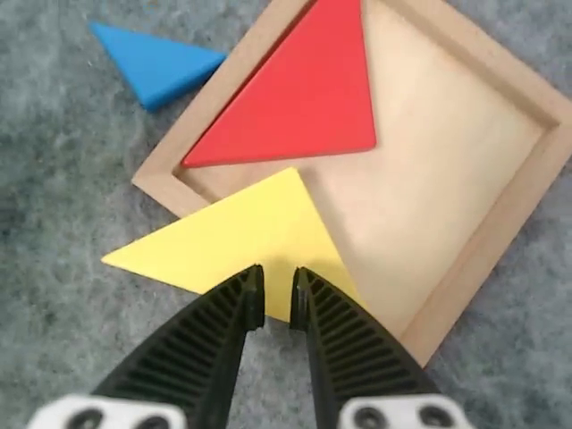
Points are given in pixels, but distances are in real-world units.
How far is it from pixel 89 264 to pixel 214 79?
7.8cm

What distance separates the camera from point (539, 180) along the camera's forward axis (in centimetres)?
15.3

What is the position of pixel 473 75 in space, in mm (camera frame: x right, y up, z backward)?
(70, 55, -159)

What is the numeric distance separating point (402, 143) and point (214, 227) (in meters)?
0.078

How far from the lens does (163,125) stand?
14.8cm

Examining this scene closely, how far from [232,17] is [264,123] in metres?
0.046

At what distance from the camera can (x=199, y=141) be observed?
0.140 meters

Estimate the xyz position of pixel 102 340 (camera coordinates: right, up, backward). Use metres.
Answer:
(-0.067, -0.044, -0.141)

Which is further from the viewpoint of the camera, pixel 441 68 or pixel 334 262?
pixel 441 68

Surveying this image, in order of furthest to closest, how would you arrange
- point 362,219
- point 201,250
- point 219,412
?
point 362,219 → point 201,250 → point 219,412

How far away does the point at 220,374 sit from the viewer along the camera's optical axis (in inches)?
3.36

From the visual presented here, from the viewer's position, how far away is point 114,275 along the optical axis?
0.468 ft

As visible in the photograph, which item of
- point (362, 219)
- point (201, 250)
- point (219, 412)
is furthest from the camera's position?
point (362, 219)

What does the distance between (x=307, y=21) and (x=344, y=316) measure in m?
0.106

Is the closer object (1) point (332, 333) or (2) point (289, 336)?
(1) point (332, 333)

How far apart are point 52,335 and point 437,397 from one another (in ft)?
0.417

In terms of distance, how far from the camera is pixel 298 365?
0.481ft

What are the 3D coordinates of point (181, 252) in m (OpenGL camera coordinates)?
(-0.036, -0.012, -0.128)

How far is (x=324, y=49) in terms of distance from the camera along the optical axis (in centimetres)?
14.6

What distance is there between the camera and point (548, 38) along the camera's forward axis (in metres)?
0.167

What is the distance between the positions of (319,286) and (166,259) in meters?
0.049

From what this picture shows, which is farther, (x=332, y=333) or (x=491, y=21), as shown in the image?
(x=491, y=21)

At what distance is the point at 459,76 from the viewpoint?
0.158 metres
